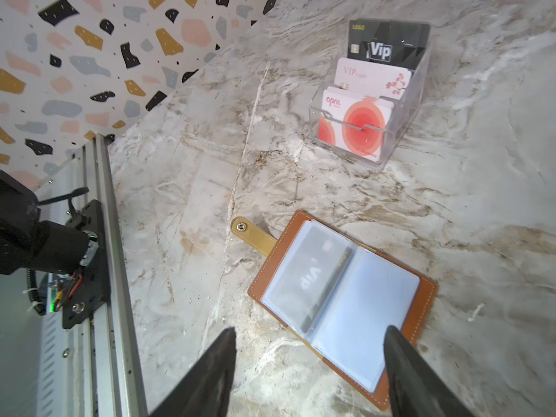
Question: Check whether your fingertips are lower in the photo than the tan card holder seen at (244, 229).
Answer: Yes.

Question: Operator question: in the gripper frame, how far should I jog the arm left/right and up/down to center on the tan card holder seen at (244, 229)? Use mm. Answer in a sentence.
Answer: It's 73 millimeters to the left and 56 millimeters down.

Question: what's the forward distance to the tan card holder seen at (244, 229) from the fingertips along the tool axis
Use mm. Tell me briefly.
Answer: Looks like 168 millimeters.

